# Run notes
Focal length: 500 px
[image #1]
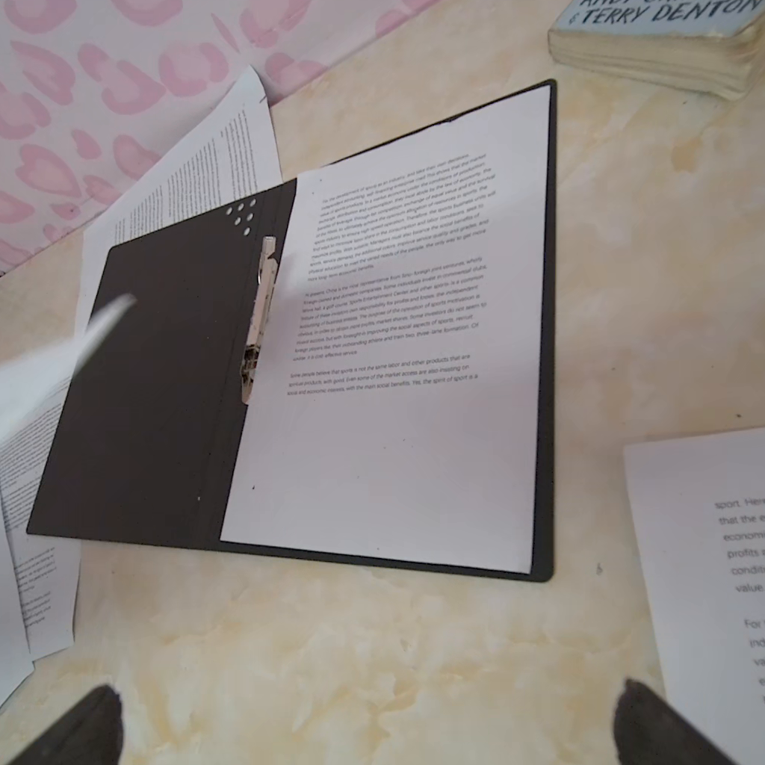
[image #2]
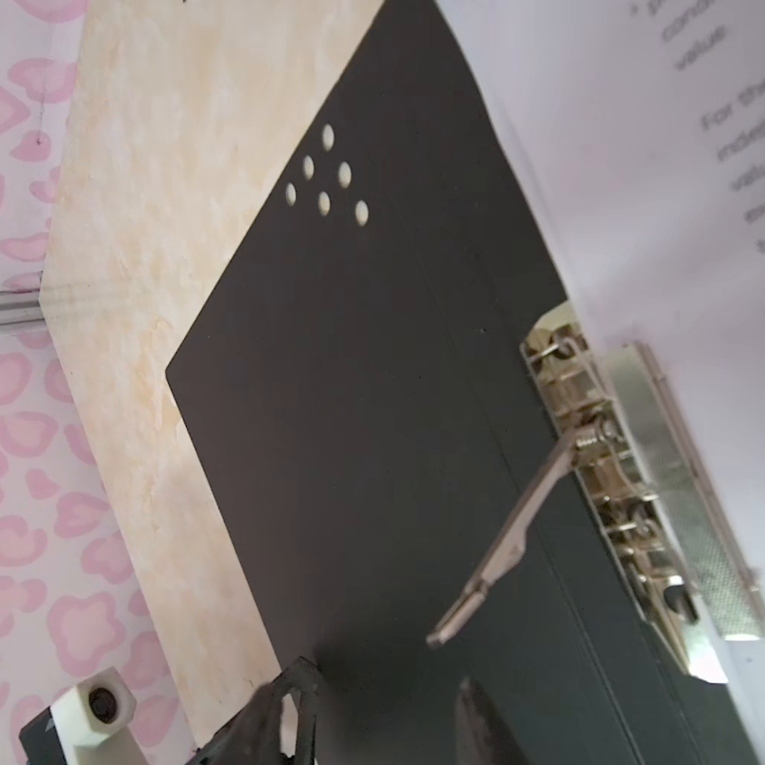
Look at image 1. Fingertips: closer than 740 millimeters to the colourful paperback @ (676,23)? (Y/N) Y
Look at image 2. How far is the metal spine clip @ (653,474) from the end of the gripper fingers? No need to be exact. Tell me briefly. My estimate: 91 millimeters.
